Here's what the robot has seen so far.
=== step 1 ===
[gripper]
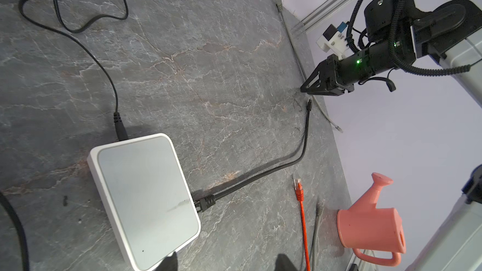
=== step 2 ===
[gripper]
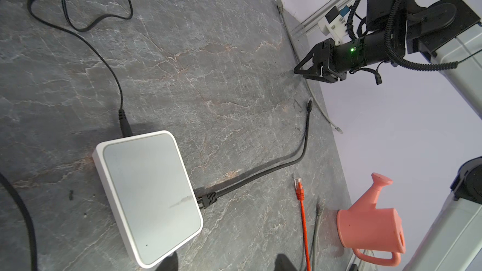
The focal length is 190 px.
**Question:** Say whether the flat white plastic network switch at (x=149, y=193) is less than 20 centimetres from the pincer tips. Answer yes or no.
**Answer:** yes

